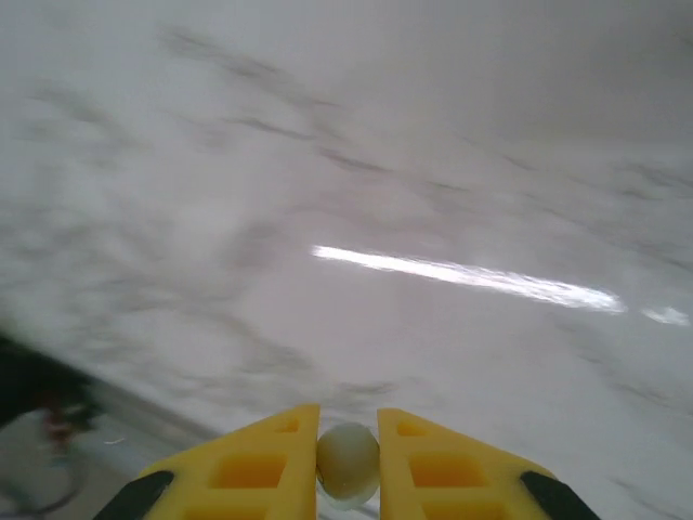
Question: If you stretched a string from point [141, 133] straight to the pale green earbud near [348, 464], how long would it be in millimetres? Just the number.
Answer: 217

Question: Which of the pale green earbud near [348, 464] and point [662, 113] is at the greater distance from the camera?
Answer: point [662, 113]

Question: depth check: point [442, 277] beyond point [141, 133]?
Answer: No

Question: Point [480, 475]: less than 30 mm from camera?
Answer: No

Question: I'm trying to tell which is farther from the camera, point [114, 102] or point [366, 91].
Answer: point [114, 102]

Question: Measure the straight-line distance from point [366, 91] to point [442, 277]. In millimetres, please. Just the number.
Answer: 82

